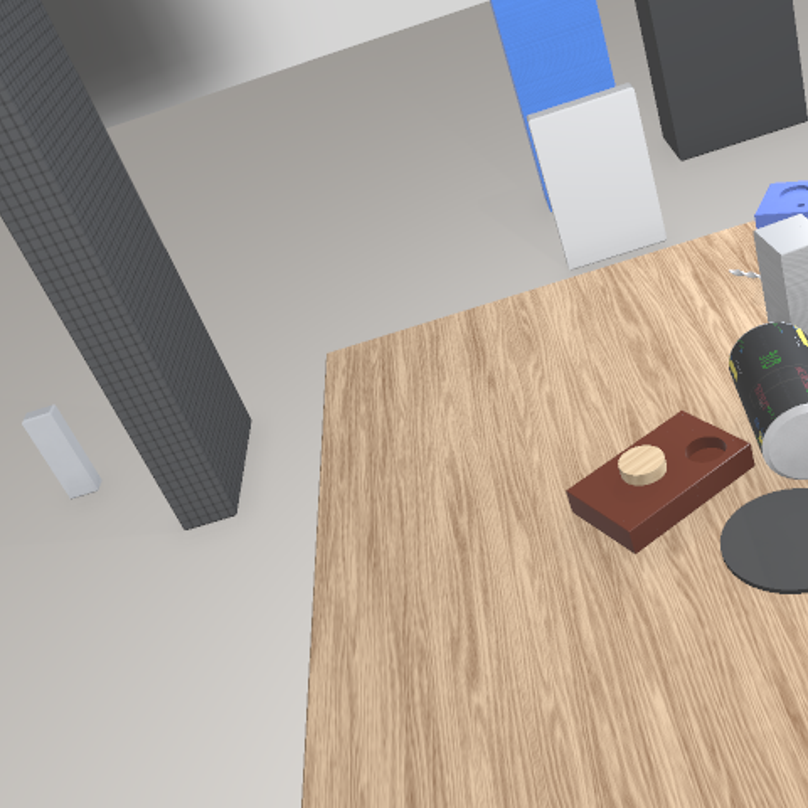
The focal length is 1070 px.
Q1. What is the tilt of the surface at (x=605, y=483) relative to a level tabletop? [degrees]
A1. 0°

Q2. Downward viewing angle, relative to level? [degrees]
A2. 31°

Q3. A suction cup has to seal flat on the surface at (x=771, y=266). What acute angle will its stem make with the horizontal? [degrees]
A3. 0°

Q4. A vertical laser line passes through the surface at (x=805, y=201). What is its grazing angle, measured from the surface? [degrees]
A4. 83°

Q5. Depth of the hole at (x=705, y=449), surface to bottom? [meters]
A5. 0.011 m

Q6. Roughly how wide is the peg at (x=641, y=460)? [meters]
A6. 0.035 m

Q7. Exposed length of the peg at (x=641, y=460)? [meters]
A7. 0.010 m

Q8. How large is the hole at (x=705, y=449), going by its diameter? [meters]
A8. 0.031 m

